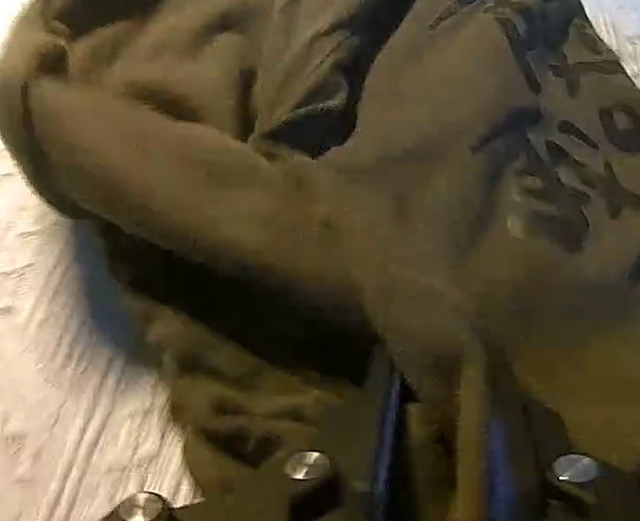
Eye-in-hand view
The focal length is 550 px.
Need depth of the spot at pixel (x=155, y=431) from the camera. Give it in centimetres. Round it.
14 cm or so.
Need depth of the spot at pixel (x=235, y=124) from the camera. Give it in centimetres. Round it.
17 cm or so.
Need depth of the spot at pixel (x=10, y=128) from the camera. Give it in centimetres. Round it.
14 cm or so.
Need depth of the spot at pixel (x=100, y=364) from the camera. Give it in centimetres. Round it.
15 cm or so.
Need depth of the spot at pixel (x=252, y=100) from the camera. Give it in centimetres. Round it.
18 cm or so.
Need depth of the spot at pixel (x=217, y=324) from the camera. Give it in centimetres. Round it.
15 cm or so.
